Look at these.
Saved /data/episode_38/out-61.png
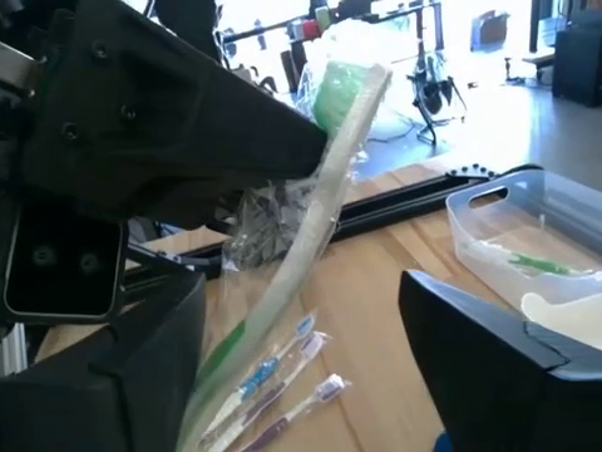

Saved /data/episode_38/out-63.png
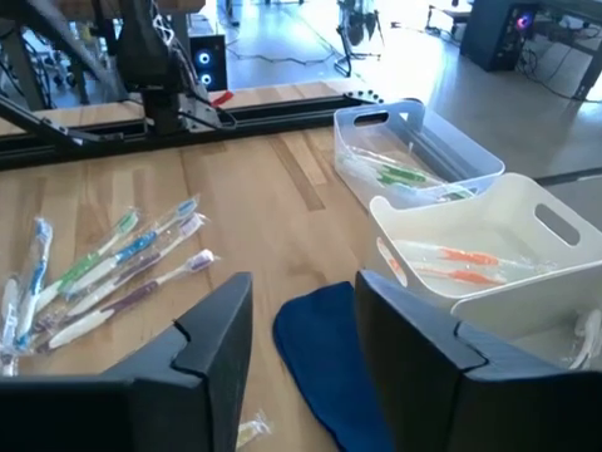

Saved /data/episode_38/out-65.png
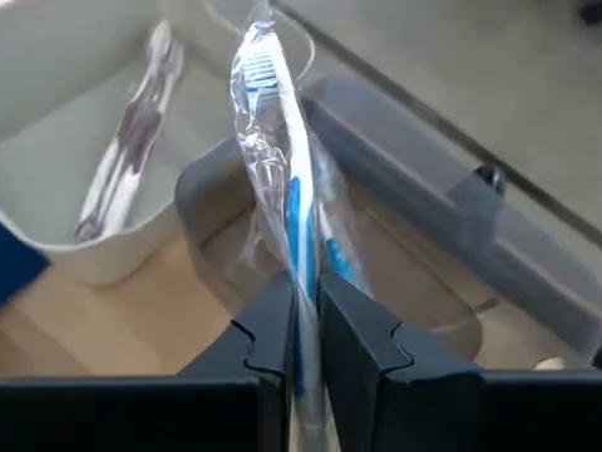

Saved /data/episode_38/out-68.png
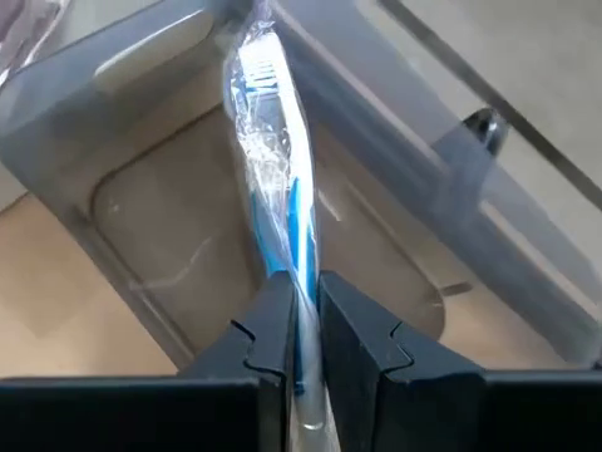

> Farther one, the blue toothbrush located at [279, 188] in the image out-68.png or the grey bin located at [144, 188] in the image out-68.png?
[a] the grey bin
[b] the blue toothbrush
a
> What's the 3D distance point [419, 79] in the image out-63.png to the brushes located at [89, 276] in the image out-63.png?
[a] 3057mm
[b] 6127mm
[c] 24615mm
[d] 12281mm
a
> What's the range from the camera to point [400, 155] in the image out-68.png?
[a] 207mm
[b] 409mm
a
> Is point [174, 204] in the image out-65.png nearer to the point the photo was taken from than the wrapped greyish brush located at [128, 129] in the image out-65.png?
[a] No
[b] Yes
b
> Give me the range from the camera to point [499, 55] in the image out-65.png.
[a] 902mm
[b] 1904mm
b
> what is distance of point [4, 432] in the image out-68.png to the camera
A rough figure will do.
33mm
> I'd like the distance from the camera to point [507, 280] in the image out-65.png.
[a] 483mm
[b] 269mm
b
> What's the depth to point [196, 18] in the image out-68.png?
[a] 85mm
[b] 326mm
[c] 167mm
c
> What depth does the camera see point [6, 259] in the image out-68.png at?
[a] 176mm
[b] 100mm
a
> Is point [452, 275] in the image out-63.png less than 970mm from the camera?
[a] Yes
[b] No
a
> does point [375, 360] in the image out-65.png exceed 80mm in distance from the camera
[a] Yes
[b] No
b
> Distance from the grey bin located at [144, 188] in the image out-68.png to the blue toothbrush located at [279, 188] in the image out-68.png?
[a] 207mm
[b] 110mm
b
